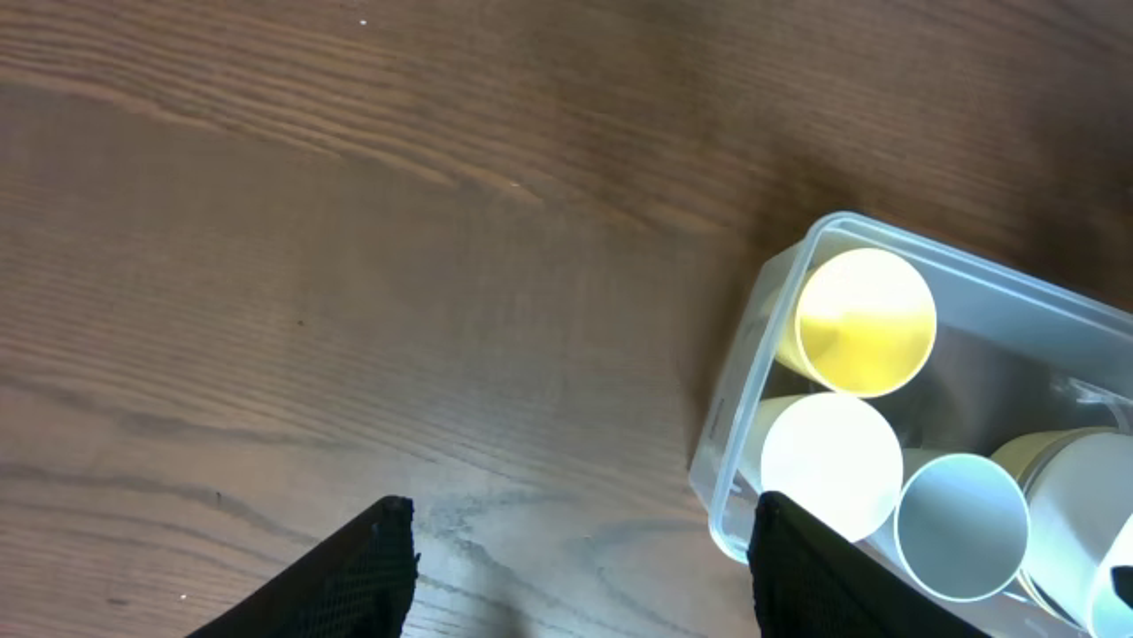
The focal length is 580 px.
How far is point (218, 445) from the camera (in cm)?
37.0
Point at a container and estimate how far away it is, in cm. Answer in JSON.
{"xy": [1029, 369], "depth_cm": 39.0}
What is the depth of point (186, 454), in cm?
36.9
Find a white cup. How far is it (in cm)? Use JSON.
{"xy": [953, 532], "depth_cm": 32.6}
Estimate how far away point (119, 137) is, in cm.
37.4
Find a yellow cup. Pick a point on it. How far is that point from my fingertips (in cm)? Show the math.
Where the fingertips would meet: at (565, 523), depth ≈ 9.5 cm
Yellow cup: at (859, 337), depth ≈ 32.4 cm
Forward = object depth - fingertip depth = 32.4 - 9.5 = 22.9 cm
Right of the fingertips ≈ 16.4 cm
Down from the fingertips ≈ -2.4 cm
Total distance = √(forward² + right² + down²) = √(22.9² + 16.4² + (-2.4)²) = 28.3 cm
